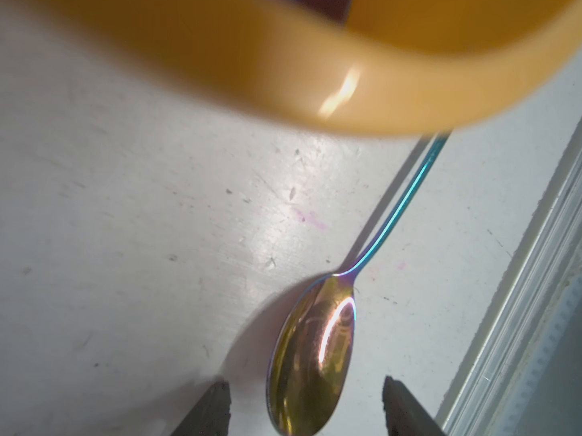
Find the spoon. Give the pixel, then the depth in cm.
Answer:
(316, 347), 9.3 cm

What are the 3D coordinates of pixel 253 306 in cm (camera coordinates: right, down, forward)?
(-1.3, 3.0, 9.3)

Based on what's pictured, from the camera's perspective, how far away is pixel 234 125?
7.8 cm

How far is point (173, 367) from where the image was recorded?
0.084 metres

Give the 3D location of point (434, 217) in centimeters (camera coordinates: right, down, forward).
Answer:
(6.9, 0.0, 12.9)

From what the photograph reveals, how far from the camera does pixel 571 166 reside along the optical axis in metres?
0.189

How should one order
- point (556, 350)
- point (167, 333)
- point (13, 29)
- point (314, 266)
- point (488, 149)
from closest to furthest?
point (13, 29) < point (167, 333) < point (314, 266) < point (488, 149) < point (556, 350)

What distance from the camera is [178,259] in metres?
0.078

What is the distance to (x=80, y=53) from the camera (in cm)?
6.1

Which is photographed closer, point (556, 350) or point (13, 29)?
point (13, 29)

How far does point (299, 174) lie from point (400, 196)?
50 mm

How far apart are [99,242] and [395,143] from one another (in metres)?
0.103

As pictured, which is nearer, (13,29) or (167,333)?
(13,29)

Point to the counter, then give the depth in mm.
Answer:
[71,234], 66 mm

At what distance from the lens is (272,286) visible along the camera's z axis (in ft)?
0.312

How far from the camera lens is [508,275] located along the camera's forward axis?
7.12 inches

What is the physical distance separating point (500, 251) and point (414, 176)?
10.1 centimetres

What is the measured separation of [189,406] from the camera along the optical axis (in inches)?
3.52

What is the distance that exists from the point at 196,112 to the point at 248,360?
7.9 cm
